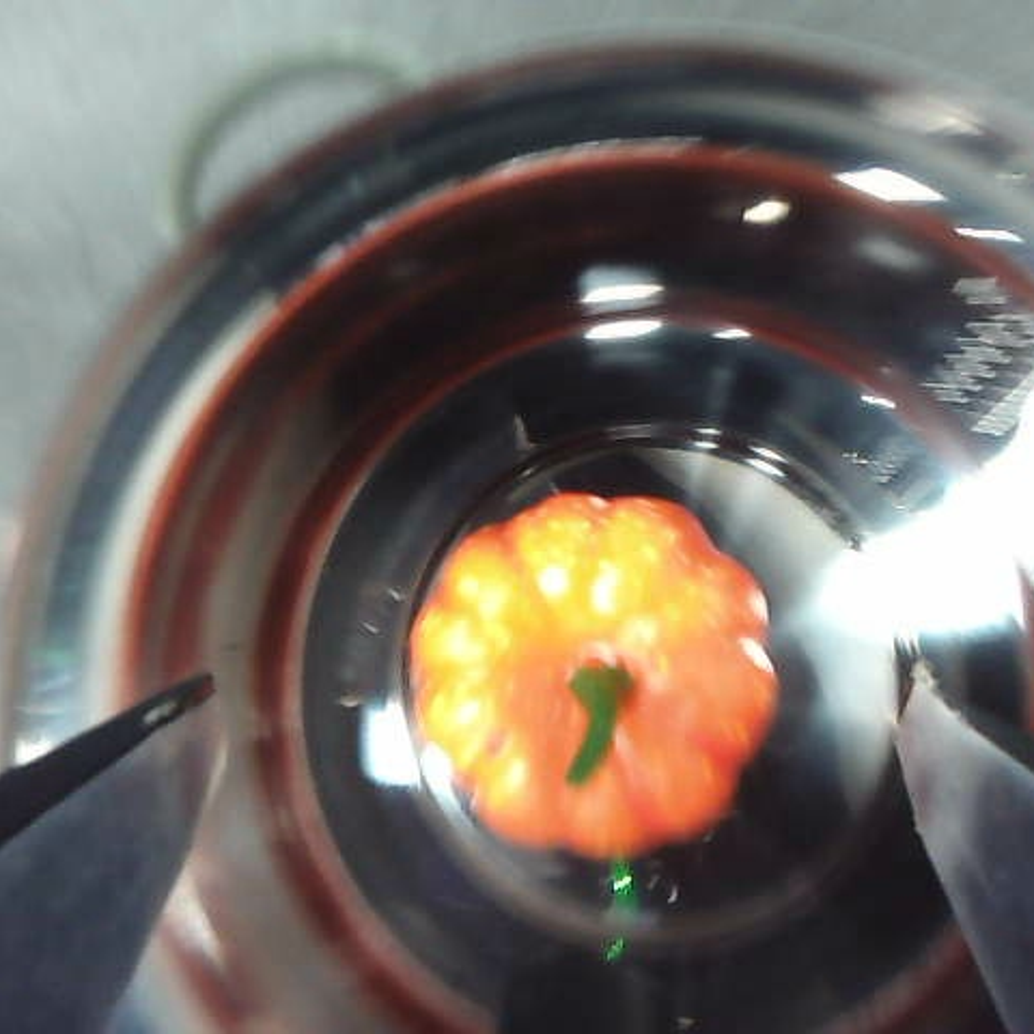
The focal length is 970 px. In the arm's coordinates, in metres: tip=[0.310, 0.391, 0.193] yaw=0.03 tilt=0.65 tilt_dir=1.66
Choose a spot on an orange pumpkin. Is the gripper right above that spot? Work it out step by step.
Orange pumpkin: pixel (597, 683)
Where the gripper would land: (575, 729)
Error right in the picture ≈ 0.004 m
Error up in the picture ≈ 0.008 m
Picture right, in the arm's axes = (cos(yaw), sin(yaw)) = (cos(0.03), sin(0.03)) = (1.000, 0.030)
Picture up, in the arm's axes = (-sin(yaw), cos(yaw)) = (-0.030, 1.000)
Move = error right × picture right + error up × picture up = 0.004 × (1.000, 0.030) + 0.008 × (-0.030, 1.000) = (0.004, 0.008) m
New position = tip + move = (0.310, 0.391) + (0.004, 0.008) = (0.314, 0.399) m
Distance to move = √(0.004² + 0.008²) = 0.009 m
Lined up (within 0.02 m)? 0.009 < 0.02, so yes
